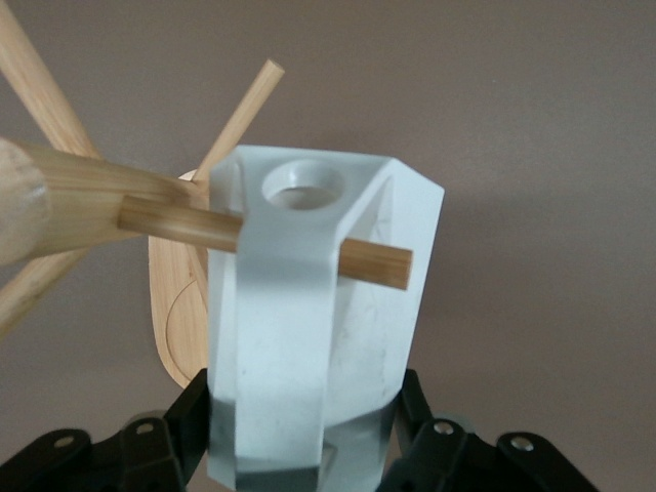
Question: Work out how far the spot at 463,241 is from the camera's viewpoint.
(A) 762 mm
(B) 389 mm
(C) 1490 mm
Answer: (B)

Question: How far is the spot at 290,120 from me, looking through this camera?
(A) 355 mm
(B) 572 mm
(C) 923 mm
Answer: (A)

Question: Looking at this photo, what's the depth of the spot at 395,240?
(A) 89 mm
(B) 58 mm
(C) 136 mm
Answer: (C)

Question: Tell me how far into the scene the spot at 178,306 sits, measured from the camera.
(A) 1516 mm
(B) 353 mm
(C) 731 mm
Answer: (B)

Question: How far off is the spot at 452,396 from whoever took this picture?
(A) 839 mm
(B) 408 mm
(C) 585 mm
Answer: (B)

Question: I'd like the distance from the camera to the spot at 443,66.
(A) 366 mm
(B) 234 mm
(C) 573 mm
(D) 150 mm
Answer: (A)

Question: Taking 700 mm as the threshold, is the spot at 588,96 beyond it from the camera?
(A) No
(B) Yes
Answer: (A)

Question: What is the true 3D distance from the spot at 463,241 to the spot at 178,306?
(A) 1005 mm
(B) 275 mm
(C) 525 mm
Answer: (B)

